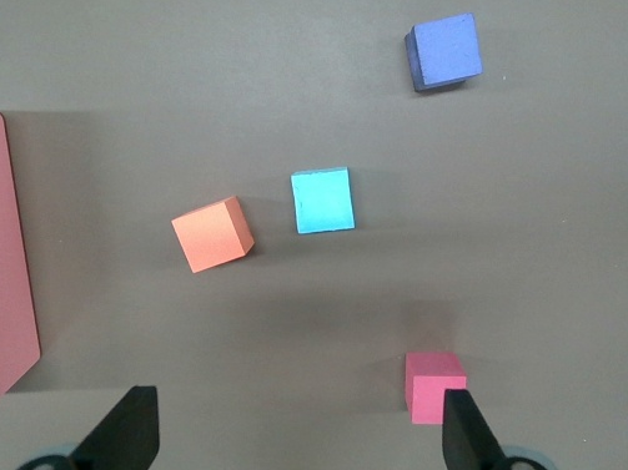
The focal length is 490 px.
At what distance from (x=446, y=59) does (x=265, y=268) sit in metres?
0.303

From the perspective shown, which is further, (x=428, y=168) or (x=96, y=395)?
(x=96, y=395)

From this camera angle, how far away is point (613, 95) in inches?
20.28

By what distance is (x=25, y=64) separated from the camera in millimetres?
536

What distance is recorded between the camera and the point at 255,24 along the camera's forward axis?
0.517 meters

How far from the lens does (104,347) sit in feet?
1.973

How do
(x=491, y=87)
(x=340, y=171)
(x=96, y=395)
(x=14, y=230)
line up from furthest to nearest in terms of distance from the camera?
(x=96, y=395), (x=14, y=230), (x=491, y=87), (x=340, y=171)

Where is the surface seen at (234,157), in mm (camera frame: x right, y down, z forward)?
(-90, -88, 547)

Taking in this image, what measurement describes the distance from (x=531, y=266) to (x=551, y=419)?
20.3 centimetres

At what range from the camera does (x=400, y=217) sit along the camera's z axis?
0.553 meters

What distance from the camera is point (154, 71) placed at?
1.743 feet

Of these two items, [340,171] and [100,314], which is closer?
[340,171]

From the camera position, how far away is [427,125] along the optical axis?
531 mm

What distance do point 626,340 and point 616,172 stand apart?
20.7 centimetres

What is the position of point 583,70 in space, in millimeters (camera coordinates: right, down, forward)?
(297, -181, 511)

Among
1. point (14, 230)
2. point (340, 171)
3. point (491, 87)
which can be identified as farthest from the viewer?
point (14, 230)

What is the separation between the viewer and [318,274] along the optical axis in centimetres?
57.1

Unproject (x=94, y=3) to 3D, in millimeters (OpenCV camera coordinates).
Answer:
(-237, -251, 519)

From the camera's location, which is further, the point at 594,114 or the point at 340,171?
the point at 594,114

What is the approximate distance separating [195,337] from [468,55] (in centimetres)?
43.9

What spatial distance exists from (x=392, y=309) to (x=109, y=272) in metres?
0.338

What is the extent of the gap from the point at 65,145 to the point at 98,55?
0.107 metres

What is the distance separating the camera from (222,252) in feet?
1.654
